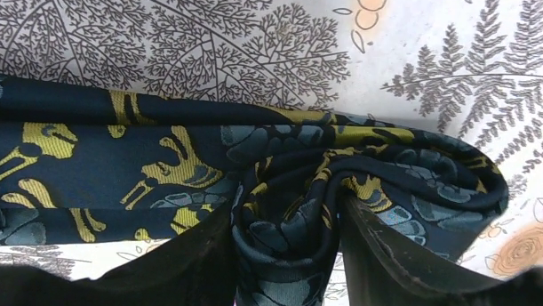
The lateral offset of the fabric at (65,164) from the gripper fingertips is 7 cm left.
